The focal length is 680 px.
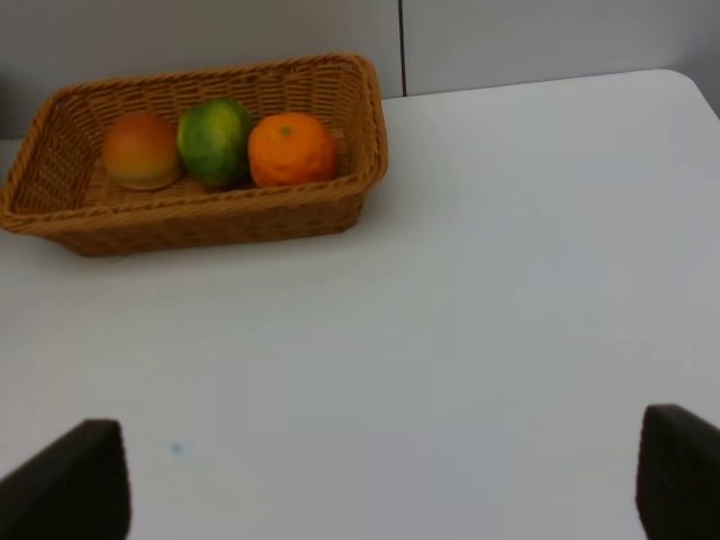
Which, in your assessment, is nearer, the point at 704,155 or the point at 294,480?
the point at 294,480

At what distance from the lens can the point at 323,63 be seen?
0.612m

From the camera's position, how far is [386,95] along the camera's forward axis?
0.674 metres

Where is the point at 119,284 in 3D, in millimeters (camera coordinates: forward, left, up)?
(531, 185, -6)

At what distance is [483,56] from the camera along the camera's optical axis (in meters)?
0.646

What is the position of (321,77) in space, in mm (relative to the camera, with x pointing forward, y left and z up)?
(619, 33, 181)

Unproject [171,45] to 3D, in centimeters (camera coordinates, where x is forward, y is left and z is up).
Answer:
(62.6, 17.0, 21.1)

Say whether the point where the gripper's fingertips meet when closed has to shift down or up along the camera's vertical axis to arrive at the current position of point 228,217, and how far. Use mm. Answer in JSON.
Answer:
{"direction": "up", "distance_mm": 74}

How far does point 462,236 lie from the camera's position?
531mm

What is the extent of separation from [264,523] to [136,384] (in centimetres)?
14.1

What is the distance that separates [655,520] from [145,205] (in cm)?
43.4

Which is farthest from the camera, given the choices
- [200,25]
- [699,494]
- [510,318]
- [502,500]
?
[200,25]

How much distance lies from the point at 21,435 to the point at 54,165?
0.238m

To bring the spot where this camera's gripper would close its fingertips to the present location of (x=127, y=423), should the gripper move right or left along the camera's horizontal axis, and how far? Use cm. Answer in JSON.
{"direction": "left", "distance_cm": 15.4}

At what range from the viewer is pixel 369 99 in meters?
0.563

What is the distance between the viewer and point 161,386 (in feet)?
1.512

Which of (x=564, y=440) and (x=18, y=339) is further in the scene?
(x=18, y=339)

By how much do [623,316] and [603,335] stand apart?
2.3cm

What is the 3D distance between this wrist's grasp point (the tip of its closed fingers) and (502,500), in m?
0.292

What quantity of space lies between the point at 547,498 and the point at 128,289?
337 millimetres

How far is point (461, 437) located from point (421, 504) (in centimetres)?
4.9

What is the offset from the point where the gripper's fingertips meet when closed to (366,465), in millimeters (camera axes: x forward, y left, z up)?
(287, 0, -82)

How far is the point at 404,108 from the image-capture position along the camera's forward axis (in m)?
0.659

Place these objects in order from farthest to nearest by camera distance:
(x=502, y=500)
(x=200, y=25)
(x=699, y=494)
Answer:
1. (x=200, y=25)
2. (x=502, y=500)
3. (x=699, y=494)

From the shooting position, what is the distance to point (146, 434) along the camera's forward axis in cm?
43.6

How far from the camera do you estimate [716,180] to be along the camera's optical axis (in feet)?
1.792

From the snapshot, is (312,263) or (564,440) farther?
(312,263)
